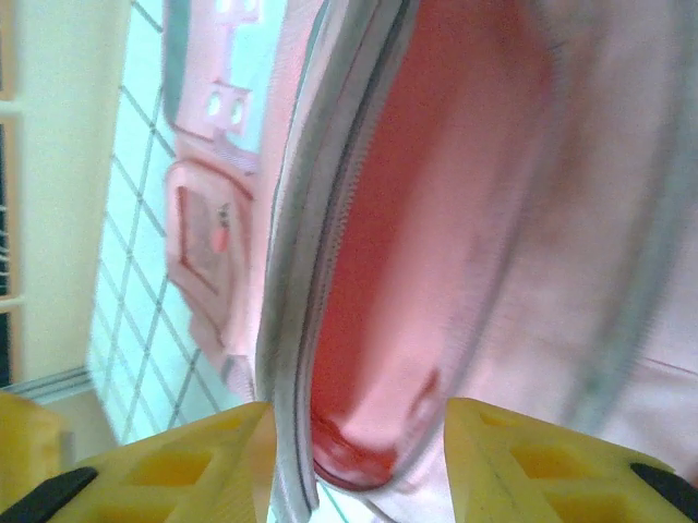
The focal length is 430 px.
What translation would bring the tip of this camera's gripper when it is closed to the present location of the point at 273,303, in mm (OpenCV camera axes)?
(-20, -25, 11)

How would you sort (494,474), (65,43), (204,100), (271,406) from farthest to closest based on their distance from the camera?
(65,43), (204,100), (271,406), (494,474)

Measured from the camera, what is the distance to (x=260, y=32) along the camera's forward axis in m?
0.22

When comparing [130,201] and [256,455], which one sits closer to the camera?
[256,455]

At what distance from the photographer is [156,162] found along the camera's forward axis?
495 millimetres

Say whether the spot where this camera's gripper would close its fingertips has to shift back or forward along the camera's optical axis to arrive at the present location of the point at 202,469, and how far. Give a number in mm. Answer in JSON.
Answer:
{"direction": "back", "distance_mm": 22}

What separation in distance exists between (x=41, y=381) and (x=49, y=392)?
27mm

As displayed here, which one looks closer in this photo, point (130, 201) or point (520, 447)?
point (520, 447)

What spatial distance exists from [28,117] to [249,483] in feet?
2.08

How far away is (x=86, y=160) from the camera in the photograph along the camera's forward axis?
60.7 cm

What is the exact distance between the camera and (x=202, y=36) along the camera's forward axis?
0.27 m

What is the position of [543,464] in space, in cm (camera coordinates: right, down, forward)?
(3.2, 3.3, 7.1)

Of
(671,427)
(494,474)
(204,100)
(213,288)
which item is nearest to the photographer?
(494,474)

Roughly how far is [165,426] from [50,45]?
0.51m

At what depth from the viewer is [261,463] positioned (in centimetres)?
8.3

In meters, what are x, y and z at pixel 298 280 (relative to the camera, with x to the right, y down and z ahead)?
(-0.012, 0.003, 0.103)

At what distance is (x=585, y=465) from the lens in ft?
0.21

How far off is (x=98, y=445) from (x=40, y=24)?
74.2 cm

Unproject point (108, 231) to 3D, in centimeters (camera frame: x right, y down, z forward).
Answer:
(-36.3, -5.2, 64.6)

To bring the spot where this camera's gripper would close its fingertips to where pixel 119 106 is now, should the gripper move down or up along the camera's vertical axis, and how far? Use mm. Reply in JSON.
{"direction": "up", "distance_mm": 238}

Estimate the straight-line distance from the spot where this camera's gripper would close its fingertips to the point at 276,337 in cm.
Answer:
2.9

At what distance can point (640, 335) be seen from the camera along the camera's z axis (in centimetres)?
13.3

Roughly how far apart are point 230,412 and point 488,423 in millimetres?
49

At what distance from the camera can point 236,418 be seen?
3.23 inches

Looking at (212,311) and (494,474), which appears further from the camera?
(212,311)

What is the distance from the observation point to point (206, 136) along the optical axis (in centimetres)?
28.2

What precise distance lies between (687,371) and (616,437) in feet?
0.10
